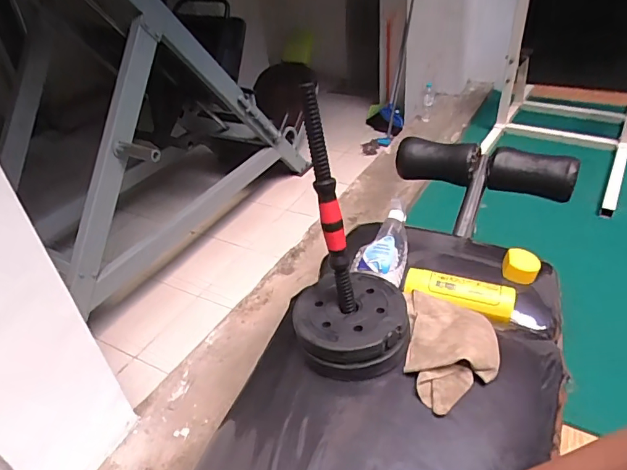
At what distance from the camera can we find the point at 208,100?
2320mm

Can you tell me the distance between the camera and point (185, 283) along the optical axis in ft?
7.063

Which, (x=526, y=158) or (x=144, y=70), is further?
(x=144, y=70)

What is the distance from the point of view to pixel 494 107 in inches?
98.21

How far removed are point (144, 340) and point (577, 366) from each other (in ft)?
6.070

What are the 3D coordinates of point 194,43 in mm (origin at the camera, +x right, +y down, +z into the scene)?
(-486, -779, 1904)

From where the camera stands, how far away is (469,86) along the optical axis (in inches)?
98.44

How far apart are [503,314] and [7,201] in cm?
90.1

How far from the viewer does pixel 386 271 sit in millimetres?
850

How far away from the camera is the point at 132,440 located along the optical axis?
50.43 inches

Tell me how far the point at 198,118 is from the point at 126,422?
181.2cm

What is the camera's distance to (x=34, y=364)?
100.0 cm

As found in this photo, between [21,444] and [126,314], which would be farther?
[126,314]

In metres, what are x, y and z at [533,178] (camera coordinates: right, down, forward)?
(0.574, -0.147, 1.221)

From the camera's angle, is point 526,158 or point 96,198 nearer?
point 526,158

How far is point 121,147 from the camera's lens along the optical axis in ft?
5.571

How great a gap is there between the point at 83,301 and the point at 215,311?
56.1 centimetres

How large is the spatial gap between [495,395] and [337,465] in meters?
0.248

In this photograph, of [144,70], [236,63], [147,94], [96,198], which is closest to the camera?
[96,198]

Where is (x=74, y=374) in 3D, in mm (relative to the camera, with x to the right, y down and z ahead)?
(-557, 325, 1090)

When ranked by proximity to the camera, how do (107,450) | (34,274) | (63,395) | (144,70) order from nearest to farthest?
(34,274)
(63,395)
(107,450)
(144,70)

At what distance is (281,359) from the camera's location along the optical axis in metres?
0.796

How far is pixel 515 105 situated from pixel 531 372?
2.006 meters
